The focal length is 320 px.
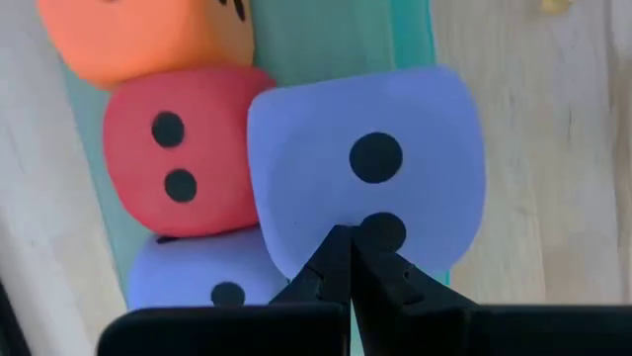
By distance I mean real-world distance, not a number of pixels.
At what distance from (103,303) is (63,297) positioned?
0.123 feet

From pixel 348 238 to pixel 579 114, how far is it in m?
0.19

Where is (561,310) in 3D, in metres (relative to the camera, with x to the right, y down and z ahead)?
(0.027, 0.014, 0.035)

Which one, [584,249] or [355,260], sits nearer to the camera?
[355,260]

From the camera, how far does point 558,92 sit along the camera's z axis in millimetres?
196

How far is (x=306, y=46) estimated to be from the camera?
204 mm

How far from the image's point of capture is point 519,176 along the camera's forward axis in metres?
0.21

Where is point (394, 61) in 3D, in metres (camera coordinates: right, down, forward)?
(0.048, -0.075, 0.200)

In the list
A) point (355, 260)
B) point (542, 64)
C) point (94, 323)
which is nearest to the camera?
point (355, 260)

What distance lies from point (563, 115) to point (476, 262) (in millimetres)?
110

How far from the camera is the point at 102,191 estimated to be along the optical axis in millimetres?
249

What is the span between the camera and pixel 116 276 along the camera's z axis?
26.6 cm

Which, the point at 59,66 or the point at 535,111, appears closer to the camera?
the point at 535,111

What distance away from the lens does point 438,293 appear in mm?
62

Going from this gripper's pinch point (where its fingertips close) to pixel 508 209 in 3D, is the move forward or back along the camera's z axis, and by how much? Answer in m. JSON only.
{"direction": "forward", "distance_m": 0.105}

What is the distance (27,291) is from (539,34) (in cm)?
44.2

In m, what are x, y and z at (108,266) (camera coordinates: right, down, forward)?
(-0.176, 0.071, 0.265)

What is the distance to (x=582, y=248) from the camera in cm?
21.3

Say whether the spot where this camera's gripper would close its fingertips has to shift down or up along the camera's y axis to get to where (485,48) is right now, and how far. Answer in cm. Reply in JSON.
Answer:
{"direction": "up", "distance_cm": 10.1}

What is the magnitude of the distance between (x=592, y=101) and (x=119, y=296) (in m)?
0.38

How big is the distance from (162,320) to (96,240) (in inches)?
11.10

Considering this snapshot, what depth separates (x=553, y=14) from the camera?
187 millimetres

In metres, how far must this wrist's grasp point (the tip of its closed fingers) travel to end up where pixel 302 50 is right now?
0.14

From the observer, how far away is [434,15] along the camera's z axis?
7.67 inches

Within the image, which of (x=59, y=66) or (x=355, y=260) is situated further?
(x=59, y=66)

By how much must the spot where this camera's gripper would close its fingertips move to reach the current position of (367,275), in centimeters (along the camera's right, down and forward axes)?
(0.2, 0.4, -3.2)

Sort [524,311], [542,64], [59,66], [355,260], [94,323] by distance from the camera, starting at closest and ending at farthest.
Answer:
[524,311] → [355,260] → [542,64] → [59,66] → [94,323]
